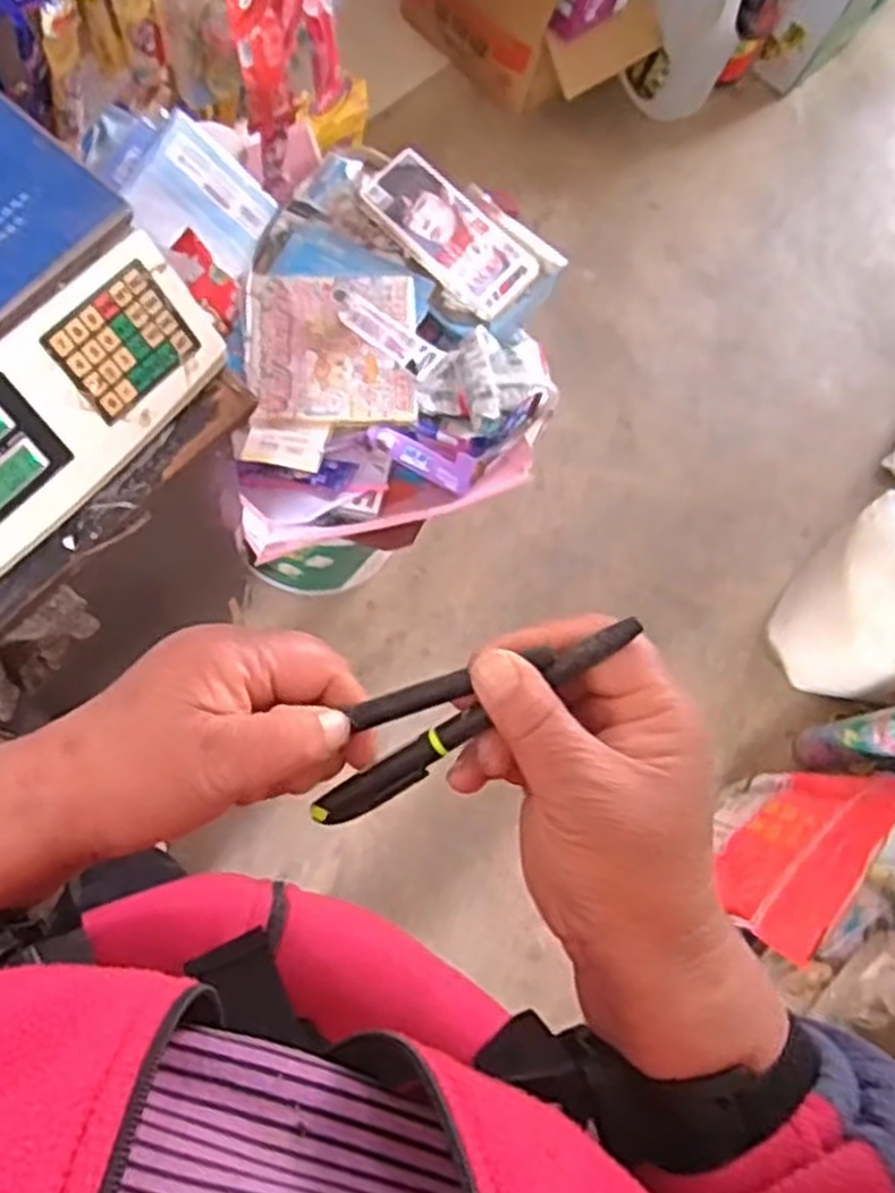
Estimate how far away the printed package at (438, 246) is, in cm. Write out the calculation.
Edge pixels: (376, 172), (515, 299)
Actual span ≈ 21.6 cm
Span in pixels = √((515 - 376)² + (299 - 172)²) = 188 px
Focal length ≈ 890 px
Depth = focal length × actual span / span in pixels = 890 × 21.6 / 188 = 102.3 cm
